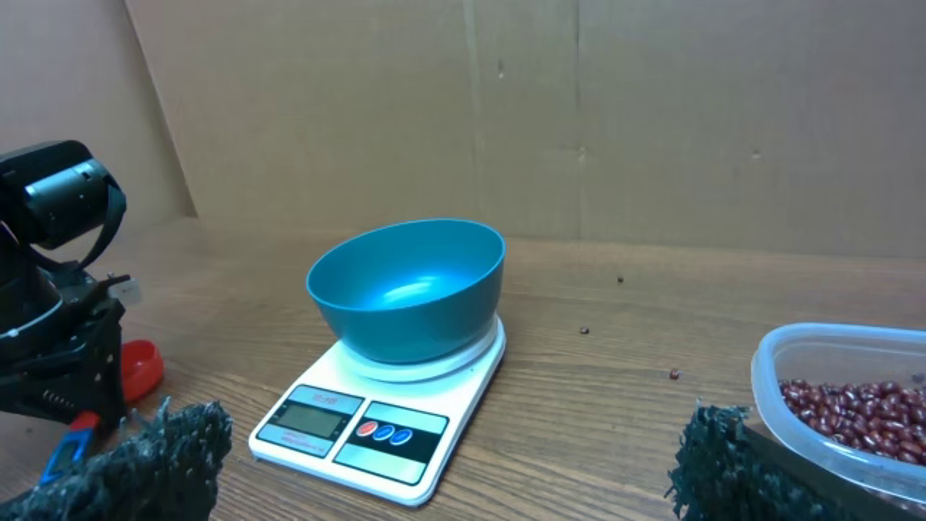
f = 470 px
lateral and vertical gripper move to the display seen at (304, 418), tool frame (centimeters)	12.0 to the left, 19.1 down
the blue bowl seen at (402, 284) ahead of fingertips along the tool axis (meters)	0.347
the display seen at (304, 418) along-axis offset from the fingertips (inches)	8.0
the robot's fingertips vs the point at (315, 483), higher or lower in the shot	higher
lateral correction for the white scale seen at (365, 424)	left
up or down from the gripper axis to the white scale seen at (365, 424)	down
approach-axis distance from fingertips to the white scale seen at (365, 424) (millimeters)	189
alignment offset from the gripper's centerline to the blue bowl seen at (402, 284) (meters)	0.059 to the left, 0.149 down
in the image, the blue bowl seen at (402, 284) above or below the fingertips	above
